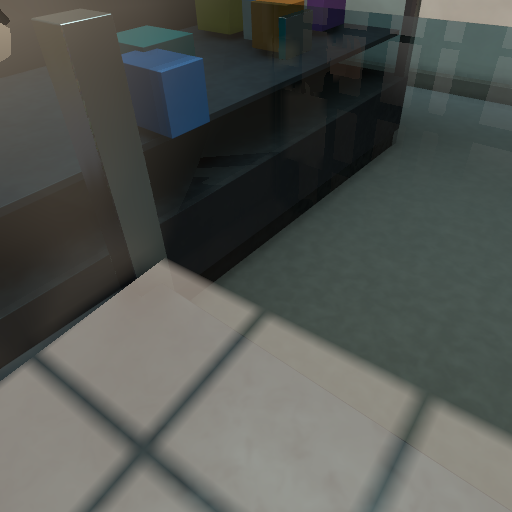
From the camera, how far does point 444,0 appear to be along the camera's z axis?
7.793 ft

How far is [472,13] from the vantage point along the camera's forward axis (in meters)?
2.321

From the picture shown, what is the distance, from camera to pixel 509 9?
7.243 feet

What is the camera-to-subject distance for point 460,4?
233.6cm

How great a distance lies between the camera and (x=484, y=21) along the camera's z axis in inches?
90.71

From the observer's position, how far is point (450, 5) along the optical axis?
7.771ft

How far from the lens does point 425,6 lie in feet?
8.042
